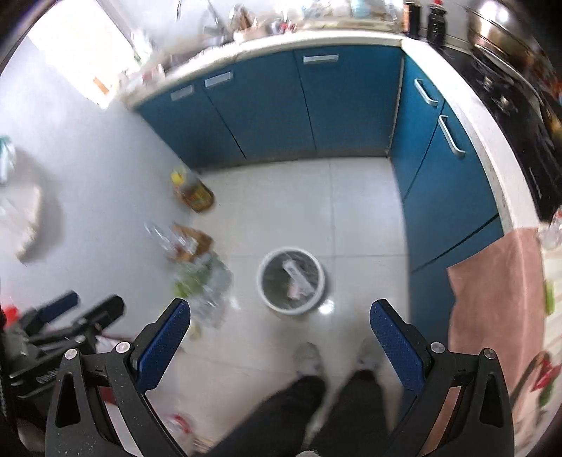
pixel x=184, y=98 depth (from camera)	764 mm
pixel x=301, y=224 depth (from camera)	1123 mm
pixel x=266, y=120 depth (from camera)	920 mm
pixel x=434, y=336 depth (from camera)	495 mm
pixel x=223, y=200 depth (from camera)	1308 mm
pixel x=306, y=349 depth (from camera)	904 mm
